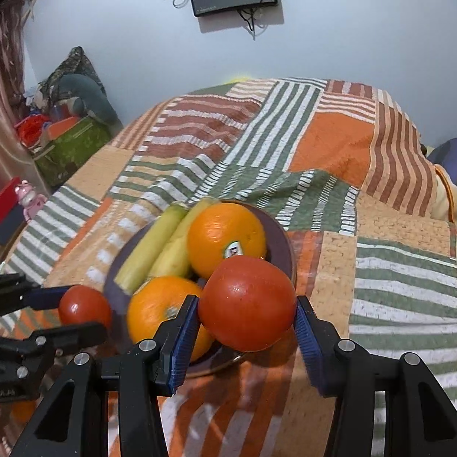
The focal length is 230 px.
<question>If y increases upward from the bottom of the image, is the y of the orange at pixel 225,230 minus the y of the red tomato at pixel 248,300 positive or negative?</question>
<answer>Positive.</answer>
<question>If a loop walks image rows from top to bottom, which of the red tomato at pixel 248,300 or the orange at pixel 225,230 does it hit last?</question>
<answer>The red tomato.</answer>
<question>If the orange at pixel 225,230 and the red tomato at pixel 248,300 swapped places, would the orange at pixel 225,230 end up farther from the camera than it is now?</question>
<answer>No.</answer>
